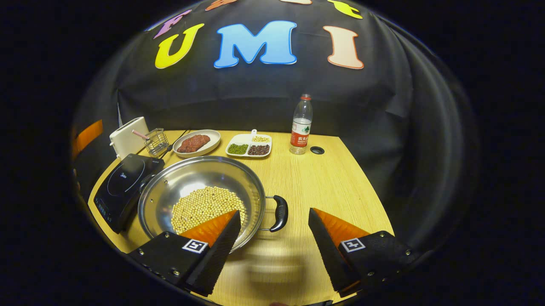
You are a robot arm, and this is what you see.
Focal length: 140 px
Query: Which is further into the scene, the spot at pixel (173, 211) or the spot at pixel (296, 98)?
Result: the spot at pixel (296, 98)
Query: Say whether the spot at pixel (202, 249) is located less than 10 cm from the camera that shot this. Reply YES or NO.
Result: YES
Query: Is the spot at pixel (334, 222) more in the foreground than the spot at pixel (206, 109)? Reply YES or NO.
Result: YES
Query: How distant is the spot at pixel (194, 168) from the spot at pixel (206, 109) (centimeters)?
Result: about 39.7 cm
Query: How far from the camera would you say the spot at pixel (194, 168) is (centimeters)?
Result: about 31.5 cm
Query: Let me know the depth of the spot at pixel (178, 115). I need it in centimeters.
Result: about 58.2 cm
